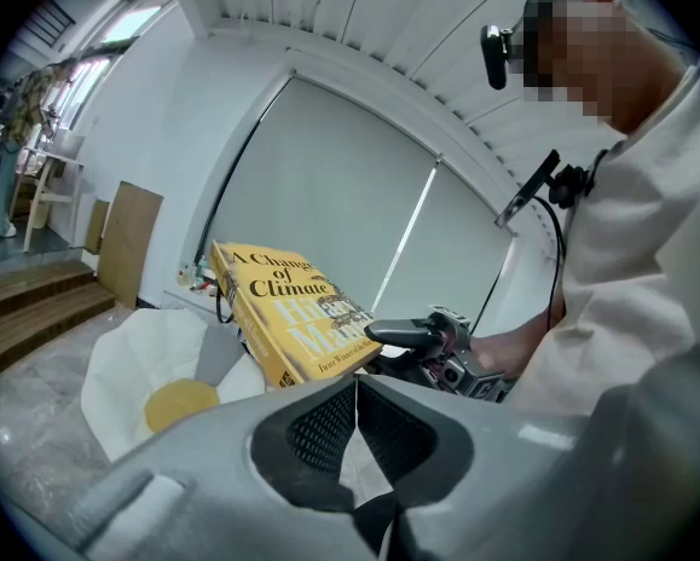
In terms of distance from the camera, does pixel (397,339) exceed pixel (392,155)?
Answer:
no
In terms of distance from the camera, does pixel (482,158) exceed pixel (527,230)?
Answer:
no
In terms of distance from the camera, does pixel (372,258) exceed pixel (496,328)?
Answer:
no
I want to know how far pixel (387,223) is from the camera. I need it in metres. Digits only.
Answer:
1.50
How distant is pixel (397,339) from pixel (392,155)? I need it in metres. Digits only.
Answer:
1.68
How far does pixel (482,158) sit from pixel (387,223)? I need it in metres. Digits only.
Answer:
1.39
